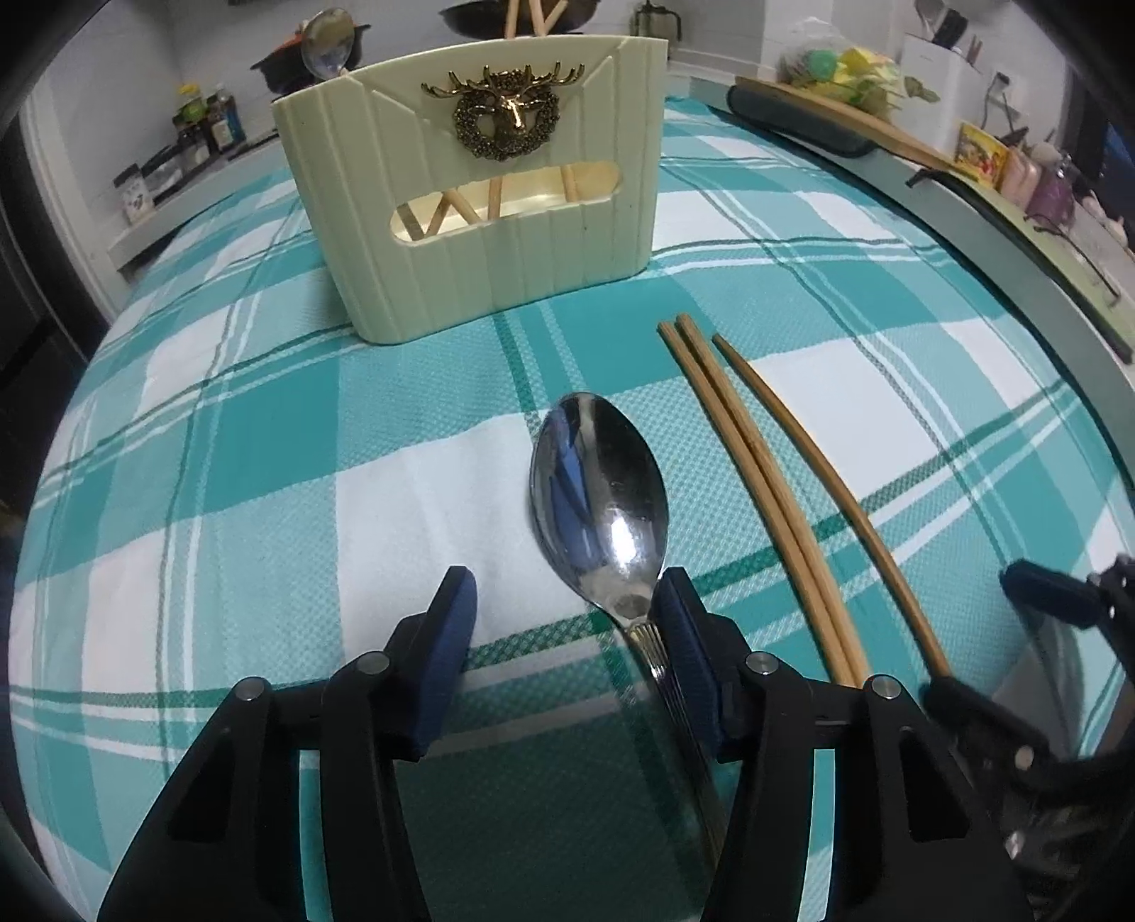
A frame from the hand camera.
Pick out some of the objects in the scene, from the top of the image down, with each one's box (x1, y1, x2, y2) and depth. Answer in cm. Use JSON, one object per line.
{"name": "cream plastic utensil holder", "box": [273, 35, 666, 343], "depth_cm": 10.7}
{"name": "silver metal spoon", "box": [530, 393, 725, 867], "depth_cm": 11.5}

